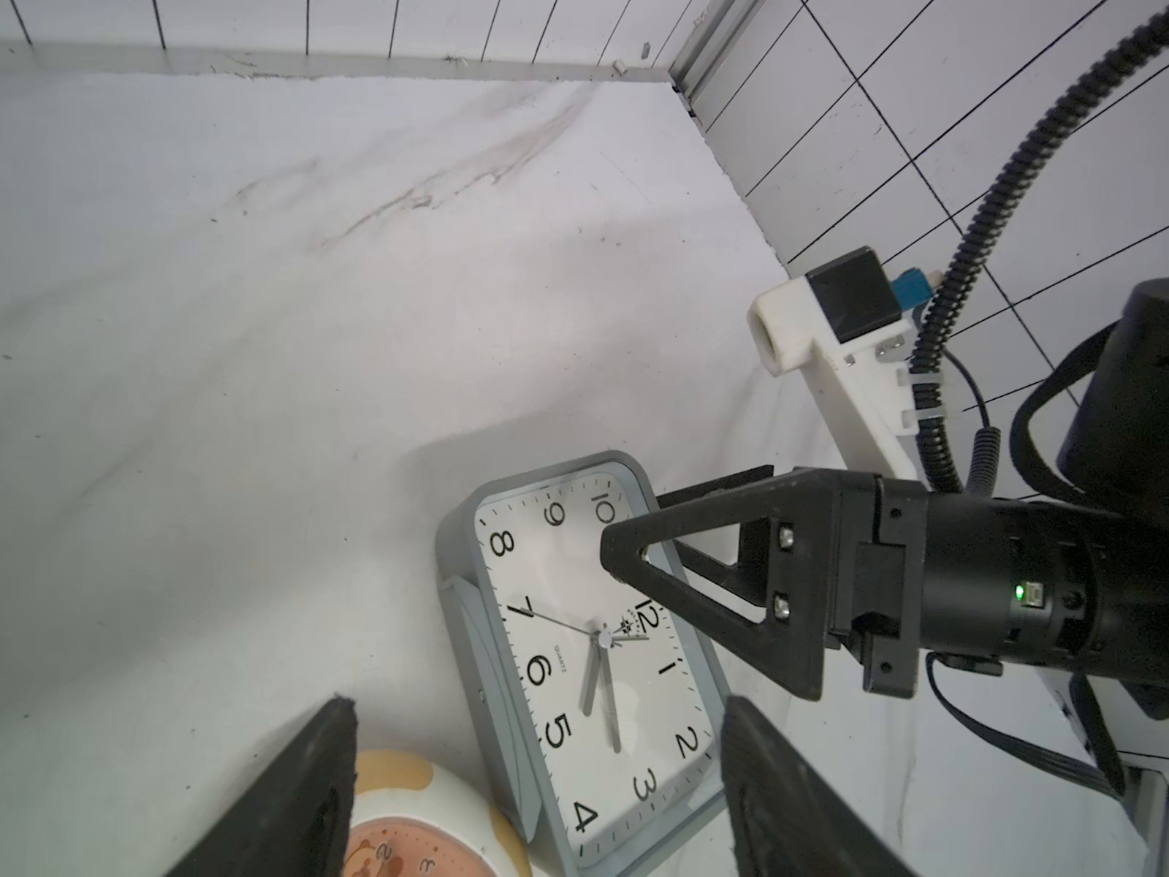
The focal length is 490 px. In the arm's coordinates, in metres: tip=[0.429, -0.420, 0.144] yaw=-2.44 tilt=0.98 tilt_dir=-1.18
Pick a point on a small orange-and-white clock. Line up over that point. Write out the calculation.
Small orange-and-white clock: pixel (409, 828)
Going straight down, the gripper lands at: (400, 703)
Offset right in the image ≈ -0.001 m
Offset up in the image ≈ -0.032 m
Image right, in the arm's axes = (cos(yaw), sin(yaw)) = (cos(-2.44), sin(-2.44)) = (-0.764, -0.645)
Image up, in the arm's axes = (-sin(yaw), cos(yaw)) = (0.645, -0.764)
Move = offset right * image right + offset up * image up = -0.001 * (-0.764, -0.645) + (-0.032) * (0.645, -0.764) = (-0.020, 0.025) m
Goal = tip + move = (0.429, -0.420) + (-0.020, 0.025) = (0.409, -0.395) m
Distance to move = sqrt((-0.020)^2 + 0.025^2) = 0.032 m
Already lined up (within 0.02 m)? 0.032 >= 0.02, so no
